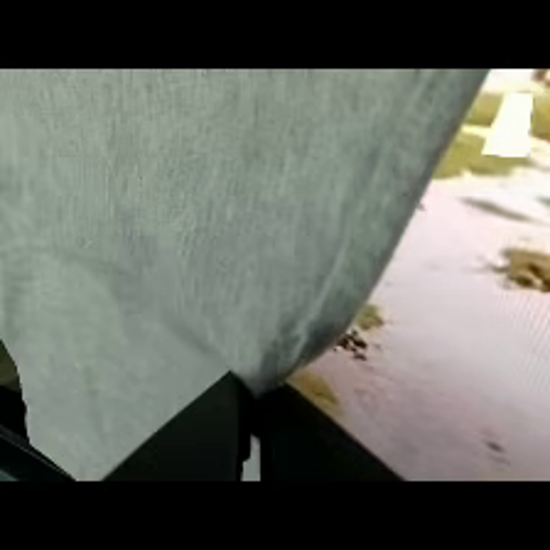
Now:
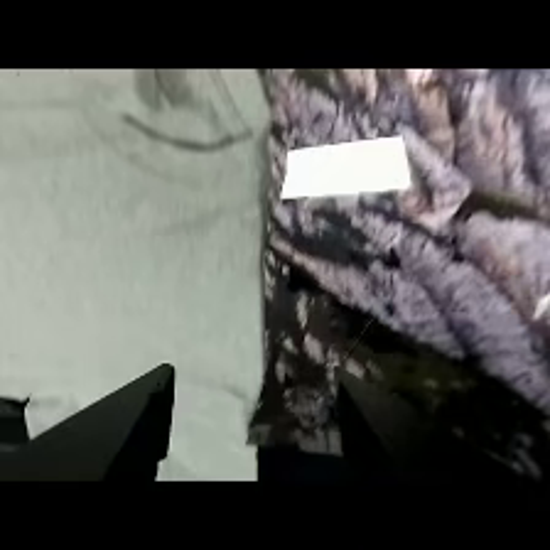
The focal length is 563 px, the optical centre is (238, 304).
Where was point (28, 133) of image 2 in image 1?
out of view
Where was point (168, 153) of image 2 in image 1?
out of view
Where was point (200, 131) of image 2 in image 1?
out of view
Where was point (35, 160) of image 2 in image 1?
out of view
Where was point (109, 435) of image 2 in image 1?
on the gripper
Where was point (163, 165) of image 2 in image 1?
out of view
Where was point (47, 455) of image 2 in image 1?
on the gripper
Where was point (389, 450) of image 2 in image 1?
on the gripper
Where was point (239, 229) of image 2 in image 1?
out of view
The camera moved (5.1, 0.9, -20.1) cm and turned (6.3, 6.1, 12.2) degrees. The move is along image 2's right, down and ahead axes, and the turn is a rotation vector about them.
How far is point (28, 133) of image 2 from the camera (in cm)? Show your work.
In image 1: out of view, so can't triangulate
Estimated depth: about 39.0 cm
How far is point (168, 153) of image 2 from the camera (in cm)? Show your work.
In image 1: out of view, so can't triangulate
Estimated depth: about 34.5 cm
